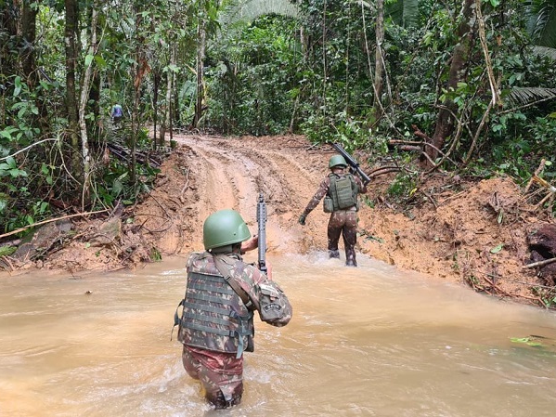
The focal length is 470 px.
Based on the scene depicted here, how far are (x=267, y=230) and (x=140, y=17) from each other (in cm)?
430

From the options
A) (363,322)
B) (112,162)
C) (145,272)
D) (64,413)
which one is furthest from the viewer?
(112,162)

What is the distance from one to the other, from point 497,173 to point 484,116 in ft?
3.28

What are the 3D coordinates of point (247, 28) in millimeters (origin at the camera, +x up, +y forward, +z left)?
(7559, 19684, 1281)

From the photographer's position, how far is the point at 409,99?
37.5 ft

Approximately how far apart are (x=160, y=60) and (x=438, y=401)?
25.5 ft

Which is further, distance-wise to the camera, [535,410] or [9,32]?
[9,32]

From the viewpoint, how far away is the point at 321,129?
1277 cm

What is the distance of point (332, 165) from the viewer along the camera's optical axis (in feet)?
24.4

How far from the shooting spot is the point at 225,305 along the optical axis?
308cm

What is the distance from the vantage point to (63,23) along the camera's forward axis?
733 cm

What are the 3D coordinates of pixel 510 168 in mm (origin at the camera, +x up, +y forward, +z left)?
(718, 8351, -4195)

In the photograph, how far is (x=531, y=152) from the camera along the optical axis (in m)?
8.96

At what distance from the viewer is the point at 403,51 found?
12166 millimetres

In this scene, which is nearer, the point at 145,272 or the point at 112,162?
the point at 145,272

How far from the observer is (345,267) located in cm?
743

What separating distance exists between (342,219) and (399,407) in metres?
4.46

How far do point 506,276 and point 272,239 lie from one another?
12.8 feet

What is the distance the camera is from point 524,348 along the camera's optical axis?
4185mm

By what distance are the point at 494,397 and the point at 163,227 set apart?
6.48 meters

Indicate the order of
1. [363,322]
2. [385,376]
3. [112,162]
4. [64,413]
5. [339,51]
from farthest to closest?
[339,51], [112,162], [363,322], [385,376], [64,413]

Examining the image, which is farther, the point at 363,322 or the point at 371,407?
the point at 363,322

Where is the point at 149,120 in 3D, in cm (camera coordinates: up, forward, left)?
(219, 1170, 318)
